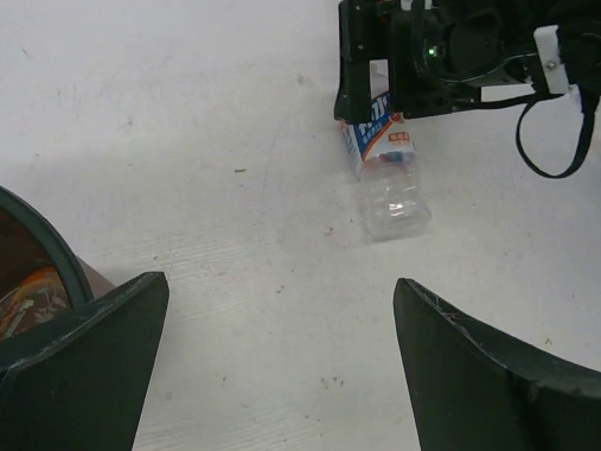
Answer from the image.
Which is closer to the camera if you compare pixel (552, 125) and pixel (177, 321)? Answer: pixel (177, 321)
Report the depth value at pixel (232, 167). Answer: about 48.9 cm
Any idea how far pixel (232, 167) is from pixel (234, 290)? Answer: about 12.7 cm
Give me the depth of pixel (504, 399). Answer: about 7.0 cm
